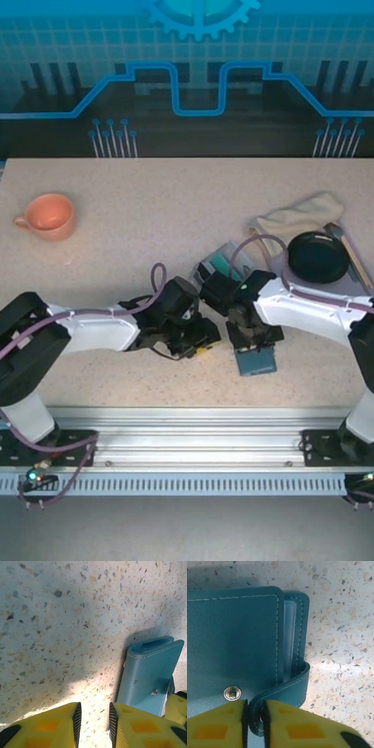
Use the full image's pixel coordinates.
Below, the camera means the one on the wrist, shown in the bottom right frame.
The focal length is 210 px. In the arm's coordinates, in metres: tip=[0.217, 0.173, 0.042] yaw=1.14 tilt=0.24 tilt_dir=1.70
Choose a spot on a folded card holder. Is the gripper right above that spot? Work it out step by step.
Folded card holder: at (210, 643)
Spot straight below the gripper: (255, 710)
Error right in the picture ≈ -0.017 m
Error up in the picture ≈ 0.027 m
Picture right, in the arm's axes = (cos(yaw), sin(yaw)) = (cos(1.14), sin(1.14)) = (0.418, 0.909)
Picture up, in the arm's axes = (-sin(yaw), cos(yaw)) = (-0.909, 0.418)
Move = error right · picture right + error up · picture up = -0.017 · (0.418, 0.909) + 0.027 · (-0.909, 0.418) = (-0.032, -0.004) m
Goal = tip + move = (0.217, 0.173) + (-0.032, -0.004) = (0.185, 0.169) m
Length of the move = √((-0.032)² + (-0.004)²) = 0.032 m
Lined up (within 0.02 m)? 0.032 ≥ 0.02, so no
